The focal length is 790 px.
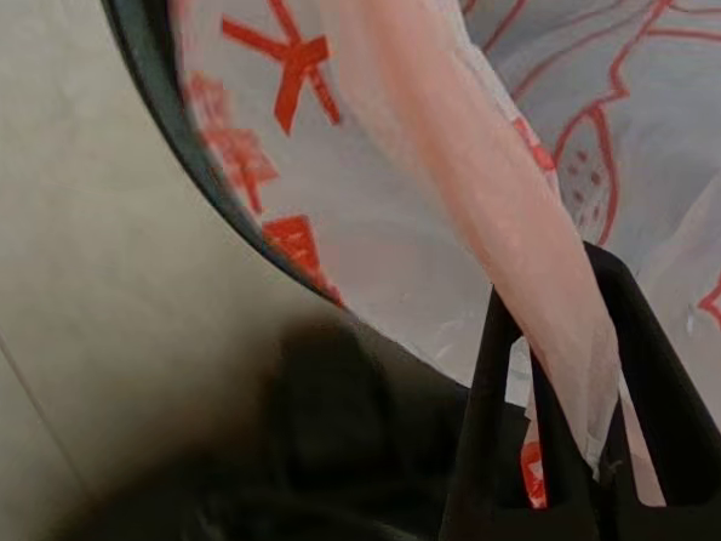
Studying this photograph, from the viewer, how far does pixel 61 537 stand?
2.124 feet

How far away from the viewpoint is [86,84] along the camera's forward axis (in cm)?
47.2

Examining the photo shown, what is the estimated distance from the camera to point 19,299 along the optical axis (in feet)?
1.773

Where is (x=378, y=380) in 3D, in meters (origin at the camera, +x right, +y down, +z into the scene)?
(0.012, 0.071, 0.519)

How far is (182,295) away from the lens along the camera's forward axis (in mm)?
561

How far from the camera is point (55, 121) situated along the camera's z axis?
481 millimetres

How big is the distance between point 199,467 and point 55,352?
0.474 ft

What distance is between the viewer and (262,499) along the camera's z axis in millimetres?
410

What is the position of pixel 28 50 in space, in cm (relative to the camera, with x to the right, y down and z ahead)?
(-17.2, -11.5, 45.6)

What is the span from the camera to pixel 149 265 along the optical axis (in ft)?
1.787

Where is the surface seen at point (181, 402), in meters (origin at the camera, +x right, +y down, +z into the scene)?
(-0.130, 0.097, 0.610)

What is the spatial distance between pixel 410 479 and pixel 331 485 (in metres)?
0.047

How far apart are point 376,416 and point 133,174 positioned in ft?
0.677

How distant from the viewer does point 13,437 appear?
23.54 inches

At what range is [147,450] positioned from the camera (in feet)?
2.063

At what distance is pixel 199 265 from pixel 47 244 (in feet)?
0.291

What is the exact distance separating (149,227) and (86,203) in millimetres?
38

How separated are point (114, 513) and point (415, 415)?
264 mm
